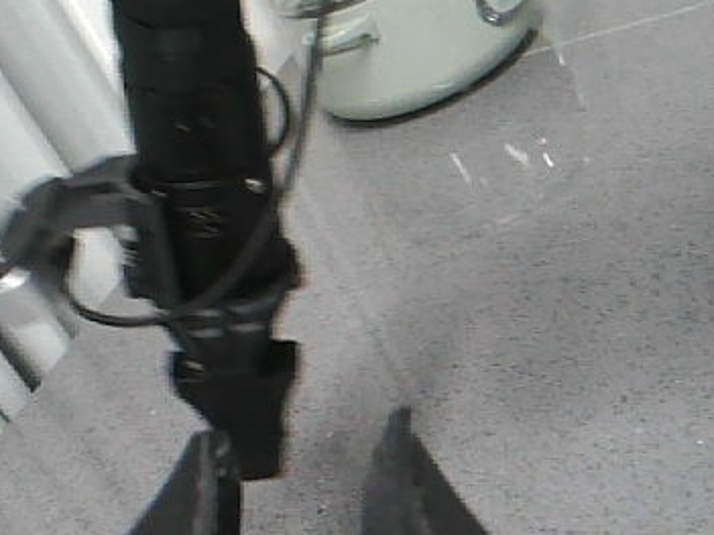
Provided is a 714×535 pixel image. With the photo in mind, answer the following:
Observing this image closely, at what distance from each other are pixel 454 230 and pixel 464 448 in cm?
23.2

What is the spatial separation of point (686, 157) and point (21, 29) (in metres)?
0.61

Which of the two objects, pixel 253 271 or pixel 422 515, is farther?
pixel 253 271

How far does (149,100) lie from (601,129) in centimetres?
51.9

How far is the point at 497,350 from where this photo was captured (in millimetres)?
644

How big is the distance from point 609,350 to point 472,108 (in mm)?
385

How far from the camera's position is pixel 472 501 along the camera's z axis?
55.3 centimetres

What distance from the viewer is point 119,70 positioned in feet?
1.20

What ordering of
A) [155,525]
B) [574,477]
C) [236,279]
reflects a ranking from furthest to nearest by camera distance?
[574,477]
[236,279]
[155,525]

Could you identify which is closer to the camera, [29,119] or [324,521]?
[324,521]

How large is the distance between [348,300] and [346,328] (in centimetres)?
3.6

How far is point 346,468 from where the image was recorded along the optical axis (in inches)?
24.26

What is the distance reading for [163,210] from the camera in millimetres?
385

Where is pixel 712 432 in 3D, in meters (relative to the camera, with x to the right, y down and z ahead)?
(0.178, 0.082, 0.521)

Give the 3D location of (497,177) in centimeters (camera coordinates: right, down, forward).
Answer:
(11.3, -7.2, 81.3)

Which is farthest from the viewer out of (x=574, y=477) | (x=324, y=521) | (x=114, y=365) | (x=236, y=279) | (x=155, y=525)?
(x=114, y=365)

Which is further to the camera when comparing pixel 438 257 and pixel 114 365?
pixel 114 365

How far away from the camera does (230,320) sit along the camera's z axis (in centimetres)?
39.8

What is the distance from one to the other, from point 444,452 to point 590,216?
0.722 ft

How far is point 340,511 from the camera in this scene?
1.933ft

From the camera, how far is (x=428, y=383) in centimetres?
64.7

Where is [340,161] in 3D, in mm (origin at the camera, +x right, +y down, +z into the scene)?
(-16, -102, 965)

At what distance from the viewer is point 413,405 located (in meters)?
0.64
